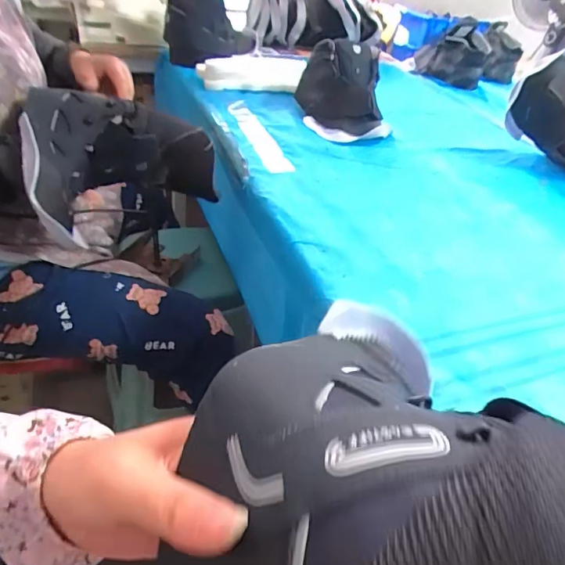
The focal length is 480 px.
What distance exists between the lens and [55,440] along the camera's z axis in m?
0.240

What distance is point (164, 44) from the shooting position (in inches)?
49.44

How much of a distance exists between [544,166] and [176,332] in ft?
2.659

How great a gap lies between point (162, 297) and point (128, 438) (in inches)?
24.22

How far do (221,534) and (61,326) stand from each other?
26.36 inches

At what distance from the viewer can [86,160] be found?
654 mm

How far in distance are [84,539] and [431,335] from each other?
15.18 inches

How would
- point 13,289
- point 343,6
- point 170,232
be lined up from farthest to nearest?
point 343,6
point 170,232
point 13,289

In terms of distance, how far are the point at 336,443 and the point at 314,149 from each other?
30.87 inches

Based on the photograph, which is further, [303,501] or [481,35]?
[481,35]

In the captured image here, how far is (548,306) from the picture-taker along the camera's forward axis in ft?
1.897

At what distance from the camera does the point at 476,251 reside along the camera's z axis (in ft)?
2.152

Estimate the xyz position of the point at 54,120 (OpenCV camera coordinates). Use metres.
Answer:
(-0.309, -0.220, 0.644)

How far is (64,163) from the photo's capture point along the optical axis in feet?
2.065

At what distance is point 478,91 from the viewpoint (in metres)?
1.416

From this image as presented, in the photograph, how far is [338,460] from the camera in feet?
0.530

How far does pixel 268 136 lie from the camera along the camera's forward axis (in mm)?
902

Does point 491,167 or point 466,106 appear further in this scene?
point 466,106

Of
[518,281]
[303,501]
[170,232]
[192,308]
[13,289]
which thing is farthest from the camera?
[170,232]

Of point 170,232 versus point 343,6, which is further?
point 343,6

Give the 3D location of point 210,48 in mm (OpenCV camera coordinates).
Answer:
(-182, -587, 1195)

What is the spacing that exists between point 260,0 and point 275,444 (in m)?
1.523

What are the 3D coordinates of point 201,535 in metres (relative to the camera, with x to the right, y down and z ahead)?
(-0.029, 0.089, 0.167)
